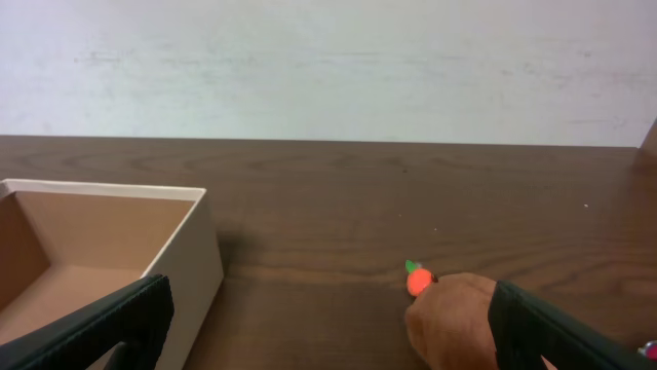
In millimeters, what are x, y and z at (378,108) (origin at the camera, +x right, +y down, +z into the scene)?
(90, -128, 567)

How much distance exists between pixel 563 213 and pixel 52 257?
584mm

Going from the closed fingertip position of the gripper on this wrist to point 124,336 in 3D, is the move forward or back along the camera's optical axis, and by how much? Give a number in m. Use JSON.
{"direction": "back", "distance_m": 0.019}

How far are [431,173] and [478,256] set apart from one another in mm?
181

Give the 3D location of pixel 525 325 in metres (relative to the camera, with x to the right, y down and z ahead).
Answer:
(0.047, 0.033, 0.078)

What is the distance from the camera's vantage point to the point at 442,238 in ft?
1.24

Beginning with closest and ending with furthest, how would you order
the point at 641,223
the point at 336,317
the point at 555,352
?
the point at 555,352, the point at 336,317, the point at 641,223

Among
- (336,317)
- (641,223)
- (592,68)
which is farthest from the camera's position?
(592,68)

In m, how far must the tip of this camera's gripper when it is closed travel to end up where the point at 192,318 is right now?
0.20

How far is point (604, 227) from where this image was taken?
39.7cm

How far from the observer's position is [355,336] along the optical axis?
27.2cm

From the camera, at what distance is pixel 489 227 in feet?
1.30

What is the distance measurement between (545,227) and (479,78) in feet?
0.86

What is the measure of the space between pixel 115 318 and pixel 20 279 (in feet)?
1.09

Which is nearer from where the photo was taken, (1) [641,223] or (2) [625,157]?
(1) [641,223]

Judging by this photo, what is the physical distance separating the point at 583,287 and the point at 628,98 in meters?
0.41

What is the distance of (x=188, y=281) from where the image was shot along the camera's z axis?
0.25 metres

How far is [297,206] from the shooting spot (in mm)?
432

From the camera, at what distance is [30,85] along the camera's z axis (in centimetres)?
56.7

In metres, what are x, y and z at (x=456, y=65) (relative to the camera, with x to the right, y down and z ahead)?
(0.207, -0.187, 0.526)

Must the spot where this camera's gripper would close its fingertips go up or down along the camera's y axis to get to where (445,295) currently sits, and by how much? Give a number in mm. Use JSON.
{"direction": "down", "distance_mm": 42}

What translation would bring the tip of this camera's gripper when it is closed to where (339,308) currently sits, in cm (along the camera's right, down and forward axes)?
(1.2, 7.6, 20.0)

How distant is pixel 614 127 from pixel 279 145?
1.912 ft

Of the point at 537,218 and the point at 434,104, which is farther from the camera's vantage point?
the point at 434,104

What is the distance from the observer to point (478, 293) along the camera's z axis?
0.709 feet

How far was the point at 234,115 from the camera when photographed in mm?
583

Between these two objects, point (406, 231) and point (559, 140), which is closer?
point (406, 231)
